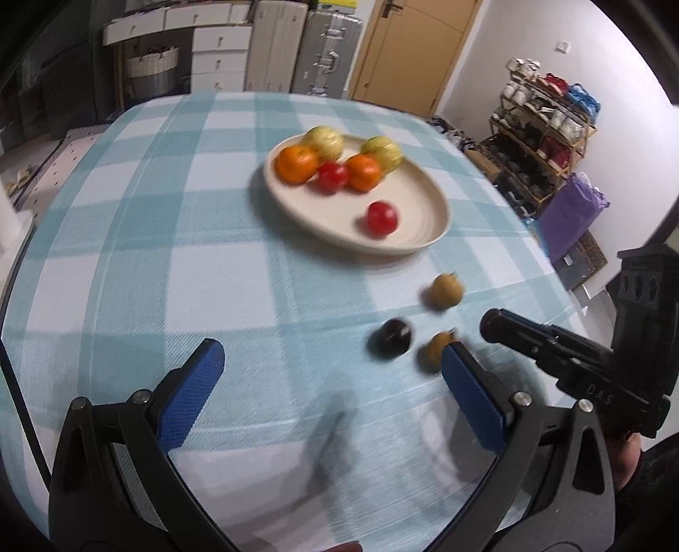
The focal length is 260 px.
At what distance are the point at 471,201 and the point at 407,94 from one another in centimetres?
228.2

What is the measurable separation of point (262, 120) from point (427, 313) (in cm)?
35.2

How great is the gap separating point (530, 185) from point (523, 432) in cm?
174.0

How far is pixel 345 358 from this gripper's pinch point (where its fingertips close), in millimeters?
42

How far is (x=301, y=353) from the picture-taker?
15.8 cm

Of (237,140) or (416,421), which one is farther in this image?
(237,140)

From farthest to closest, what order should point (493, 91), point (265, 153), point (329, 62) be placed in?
1. point (493, 91)
2. point (329, 62)
3. point (265, 153)

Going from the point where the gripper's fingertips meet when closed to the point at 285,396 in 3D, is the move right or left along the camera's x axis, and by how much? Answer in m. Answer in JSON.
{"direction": "left", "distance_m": 0.028}

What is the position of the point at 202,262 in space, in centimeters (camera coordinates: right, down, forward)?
(-9.9, -0.2, 18.0)

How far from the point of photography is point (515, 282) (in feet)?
0.852

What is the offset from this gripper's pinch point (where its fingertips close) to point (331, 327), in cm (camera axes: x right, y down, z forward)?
(-0.1, 0.7, 4.5)

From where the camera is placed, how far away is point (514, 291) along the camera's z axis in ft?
0.820

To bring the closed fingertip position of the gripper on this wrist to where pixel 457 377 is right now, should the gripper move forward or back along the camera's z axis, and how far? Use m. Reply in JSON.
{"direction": "back", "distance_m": 0.038}

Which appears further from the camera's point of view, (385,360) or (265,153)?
(265,153)

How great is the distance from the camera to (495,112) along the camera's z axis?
1.296 metres

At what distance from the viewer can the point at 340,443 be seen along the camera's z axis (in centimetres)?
12.8

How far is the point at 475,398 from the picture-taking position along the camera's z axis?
0.247 ft

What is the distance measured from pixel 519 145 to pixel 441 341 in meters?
1.904

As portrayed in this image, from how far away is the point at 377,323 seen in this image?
0.185m

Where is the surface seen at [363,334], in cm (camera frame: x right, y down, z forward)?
(2.1, 4.8, 17.7)

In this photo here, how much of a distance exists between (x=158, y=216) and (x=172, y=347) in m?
0.125

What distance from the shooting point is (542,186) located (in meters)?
1.181

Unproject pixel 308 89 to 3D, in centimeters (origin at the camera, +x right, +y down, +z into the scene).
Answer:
(-15.6, -111.7, 138.2)

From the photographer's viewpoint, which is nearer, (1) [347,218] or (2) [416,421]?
(2) [416,421]

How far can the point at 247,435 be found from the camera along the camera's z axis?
0.119m

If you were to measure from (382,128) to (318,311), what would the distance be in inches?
15.69

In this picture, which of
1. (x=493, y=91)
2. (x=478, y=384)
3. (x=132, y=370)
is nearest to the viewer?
(x=478, y=384)
